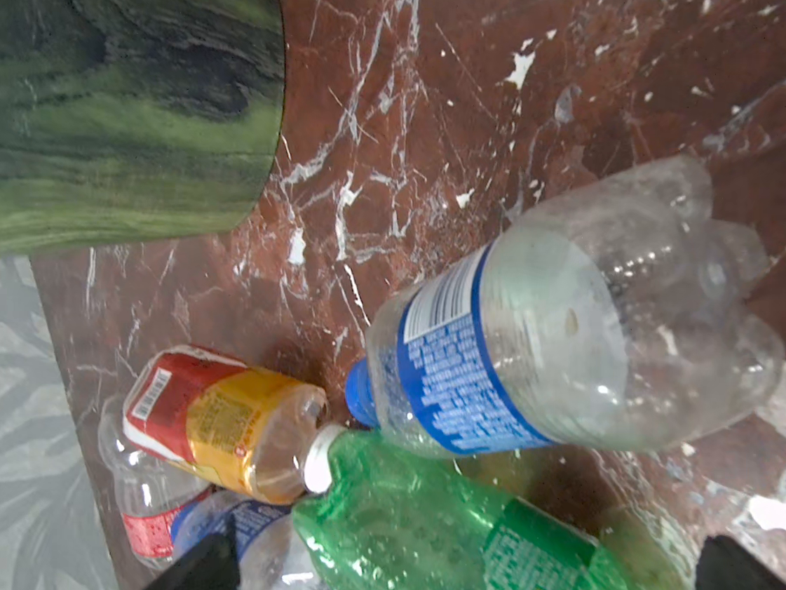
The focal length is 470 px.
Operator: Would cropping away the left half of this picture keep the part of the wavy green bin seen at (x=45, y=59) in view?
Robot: No.
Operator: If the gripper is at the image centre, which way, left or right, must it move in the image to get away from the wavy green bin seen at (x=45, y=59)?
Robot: Right.
